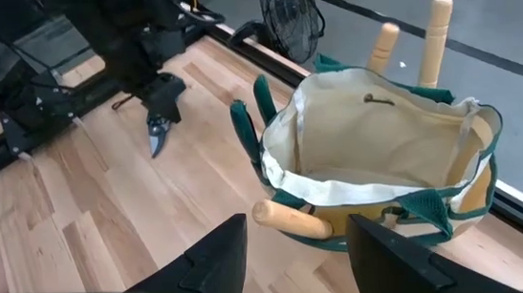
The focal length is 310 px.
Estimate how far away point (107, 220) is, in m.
0.441
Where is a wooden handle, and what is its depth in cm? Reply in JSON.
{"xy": [273, 215], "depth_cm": 18.9}
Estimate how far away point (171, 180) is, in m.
0.458
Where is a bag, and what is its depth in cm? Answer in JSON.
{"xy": [376, 152], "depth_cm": 35.3}
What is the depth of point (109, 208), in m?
0.452
